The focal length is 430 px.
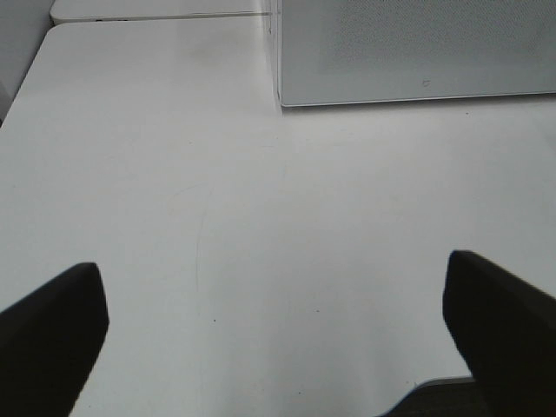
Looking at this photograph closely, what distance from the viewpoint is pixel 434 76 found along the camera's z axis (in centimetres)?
52.2

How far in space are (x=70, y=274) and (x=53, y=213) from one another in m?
0.40

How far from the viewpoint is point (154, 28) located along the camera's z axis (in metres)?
0.69

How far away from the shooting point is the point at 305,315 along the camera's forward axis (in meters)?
0.38

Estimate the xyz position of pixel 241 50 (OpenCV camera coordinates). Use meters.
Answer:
(-0.053, -0.209, 0.647)

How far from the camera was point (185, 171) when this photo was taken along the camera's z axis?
0.49m

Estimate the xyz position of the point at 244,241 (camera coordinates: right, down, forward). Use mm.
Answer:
(-32, 52, 432)

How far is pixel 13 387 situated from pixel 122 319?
323 millimetres

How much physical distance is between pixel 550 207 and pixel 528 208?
0.93 inches

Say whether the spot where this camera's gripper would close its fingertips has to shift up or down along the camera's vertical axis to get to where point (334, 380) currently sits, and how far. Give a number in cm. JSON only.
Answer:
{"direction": "down", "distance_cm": 12.2}

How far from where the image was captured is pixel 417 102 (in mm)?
564

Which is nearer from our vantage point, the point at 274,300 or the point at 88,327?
the point at 88,327

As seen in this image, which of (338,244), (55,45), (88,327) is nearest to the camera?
(88,327)

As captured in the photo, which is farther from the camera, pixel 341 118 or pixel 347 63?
pixel 341 118

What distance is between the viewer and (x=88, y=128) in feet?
1.78

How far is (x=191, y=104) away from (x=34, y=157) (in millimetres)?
197

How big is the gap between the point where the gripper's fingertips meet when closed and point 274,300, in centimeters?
27.9

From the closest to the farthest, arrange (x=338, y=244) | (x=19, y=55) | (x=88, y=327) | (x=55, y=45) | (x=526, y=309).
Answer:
(x=526, y=309) < (x=88, y=327) < (x=338, y=244) < (x=19, y=55) < (x=55, y=45)

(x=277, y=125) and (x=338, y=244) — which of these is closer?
(x=338, y=244)

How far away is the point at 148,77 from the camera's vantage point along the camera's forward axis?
60.7cm

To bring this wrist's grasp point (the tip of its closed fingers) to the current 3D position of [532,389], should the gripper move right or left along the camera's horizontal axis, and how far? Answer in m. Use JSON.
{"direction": "right", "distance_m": 0.051}

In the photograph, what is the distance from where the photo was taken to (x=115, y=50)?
65.0cm

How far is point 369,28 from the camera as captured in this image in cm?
46.4

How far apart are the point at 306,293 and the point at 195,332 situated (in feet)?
0.34

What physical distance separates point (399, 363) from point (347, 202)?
169 mm

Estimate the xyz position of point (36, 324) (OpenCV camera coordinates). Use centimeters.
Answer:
(-4.9, 2.8, 8.9)

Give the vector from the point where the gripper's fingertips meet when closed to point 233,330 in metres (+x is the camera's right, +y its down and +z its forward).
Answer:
(-0.037, 0.091, 0.253)
